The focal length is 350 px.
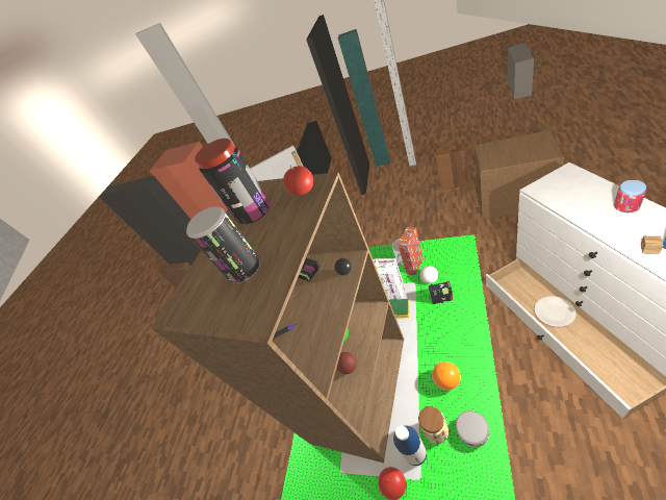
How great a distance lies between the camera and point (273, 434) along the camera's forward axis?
190.8 cm

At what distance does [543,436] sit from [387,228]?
5.217 ft

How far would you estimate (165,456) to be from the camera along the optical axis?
80.04 inches

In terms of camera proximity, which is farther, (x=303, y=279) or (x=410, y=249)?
(x=410, y=249)

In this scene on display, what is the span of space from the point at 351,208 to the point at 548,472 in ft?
4.79

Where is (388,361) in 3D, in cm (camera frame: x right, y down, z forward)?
(18.6, 37.4, 116.6)

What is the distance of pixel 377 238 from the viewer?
263.8 centimetres

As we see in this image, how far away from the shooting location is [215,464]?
1907 millimetres

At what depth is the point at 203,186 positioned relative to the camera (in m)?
2.50

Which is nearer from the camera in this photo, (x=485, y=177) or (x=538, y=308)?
(x=538, y=308)

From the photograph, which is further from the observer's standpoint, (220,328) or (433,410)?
(433,410)

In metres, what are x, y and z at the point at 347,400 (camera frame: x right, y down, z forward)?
(0.036, 0.381, 0.884)

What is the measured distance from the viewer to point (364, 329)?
1003 mm

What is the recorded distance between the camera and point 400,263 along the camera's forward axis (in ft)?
4.62

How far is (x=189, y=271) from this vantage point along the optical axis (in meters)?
0.66

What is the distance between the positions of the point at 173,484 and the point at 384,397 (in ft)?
5.10

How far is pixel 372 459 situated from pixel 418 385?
0.829 feet
